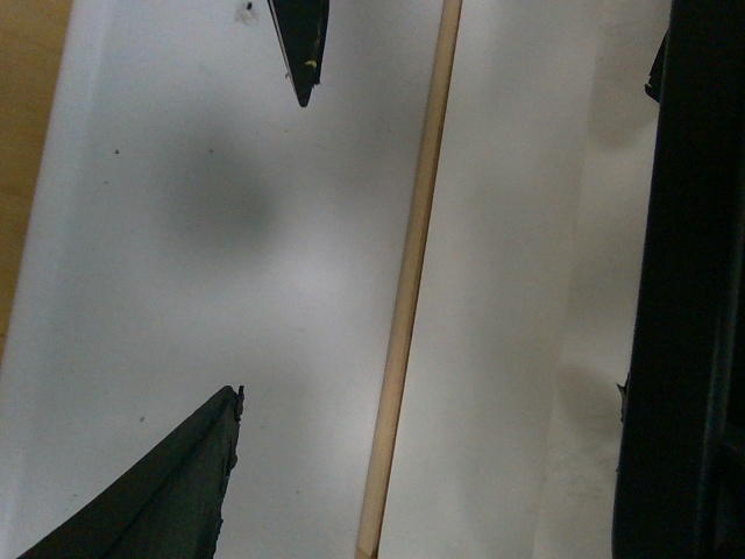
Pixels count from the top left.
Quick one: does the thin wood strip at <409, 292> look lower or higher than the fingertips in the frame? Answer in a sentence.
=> The thin wood strip at <409, 292> is higher in the frame.
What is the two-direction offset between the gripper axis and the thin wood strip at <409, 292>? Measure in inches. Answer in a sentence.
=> To center the thin wood strip at <409, 292> on the tool axis, the gripper moves 0.5 in right and 2.5 in down.
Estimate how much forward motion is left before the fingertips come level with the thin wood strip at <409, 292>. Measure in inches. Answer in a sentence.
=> Projected onto the approach axis, the distance from the fingertips to the thin wood strip at <409, 292> comes to 5.8 in.
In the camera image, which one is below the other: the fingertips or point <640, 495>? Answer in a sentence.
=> In the camera image, point <640, 495> is below the fingertips.
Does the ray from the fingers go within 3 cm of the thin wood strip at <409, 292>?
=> No.
